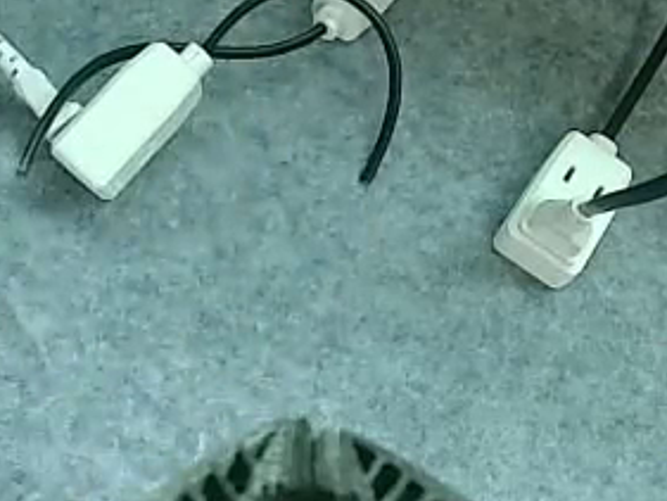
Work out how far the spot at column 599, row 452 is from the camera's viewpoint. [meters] approximately 0.351m
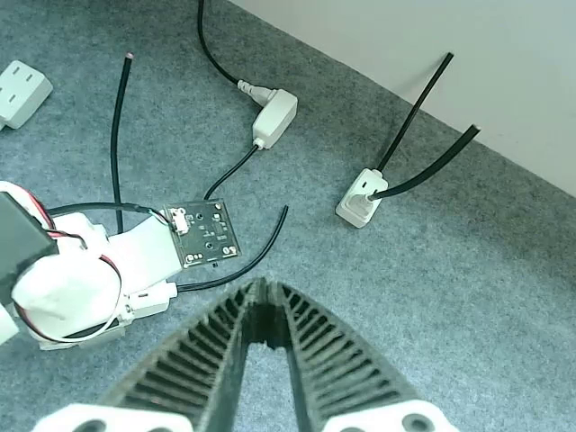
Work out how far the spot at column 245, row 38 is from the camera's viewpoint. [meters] approximately 0.405m
